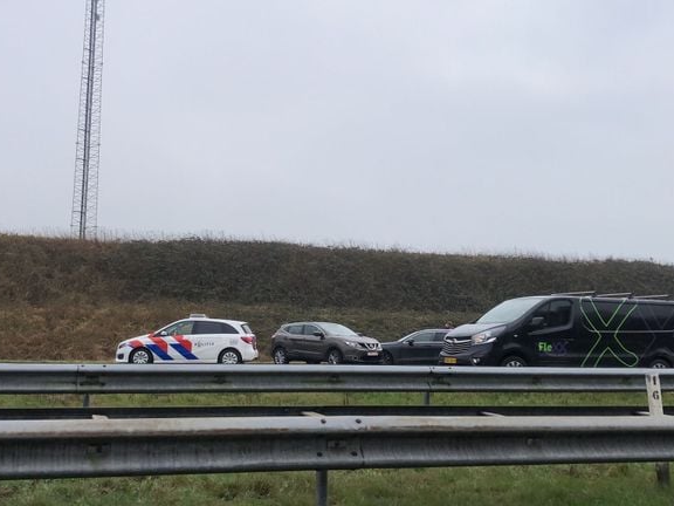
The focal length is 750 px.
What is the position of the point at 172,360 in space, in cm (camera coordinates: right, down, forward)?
(-487, 317, 2226)

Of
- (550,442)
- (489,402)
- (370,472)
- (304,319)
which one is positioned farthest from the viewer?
(304,319)

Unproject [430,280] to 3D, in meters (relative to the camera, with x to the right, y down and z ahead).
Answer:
(5.53, 1.64, 44.86)

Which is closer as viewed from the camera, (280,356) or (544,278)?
(280,356)

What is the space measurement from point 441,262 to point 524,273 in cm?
530

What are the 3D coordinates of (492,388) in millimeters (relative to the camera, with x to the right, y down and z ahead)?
(2069, 1804, 10085)

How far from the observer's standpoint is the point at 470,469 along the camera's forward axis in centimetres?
675

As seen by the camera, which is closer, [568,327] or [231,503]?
[231,503]

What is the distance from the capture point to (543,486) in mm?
6079

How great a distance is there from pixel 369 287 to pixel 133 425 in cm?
3948

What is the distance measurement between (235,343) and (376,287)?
21.5 m

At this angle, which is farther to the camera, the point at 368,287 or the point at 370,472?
the point at 368,287

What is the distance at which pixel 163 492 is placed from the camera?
5.53 metres

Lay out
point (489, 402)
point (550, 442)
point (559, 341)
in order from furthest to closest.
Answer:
1. point (559, 341)
2. point (489, 402)
3. point (550, 442)

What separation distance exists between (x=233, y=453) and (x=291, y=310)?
34.7 m

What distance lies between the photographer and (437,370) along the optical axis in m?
9.68

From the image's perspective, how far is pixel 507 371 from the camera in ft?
33.2

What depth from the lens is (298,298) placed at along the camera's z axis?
135ft

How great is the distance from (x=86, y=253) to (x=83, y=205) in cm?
699

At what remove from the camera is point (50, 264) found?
130ft

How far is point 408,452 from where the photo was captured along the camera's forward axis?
4.36m

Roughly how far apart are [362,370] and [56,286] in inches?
1265

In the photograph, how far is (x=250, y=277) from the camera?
41.9 meters
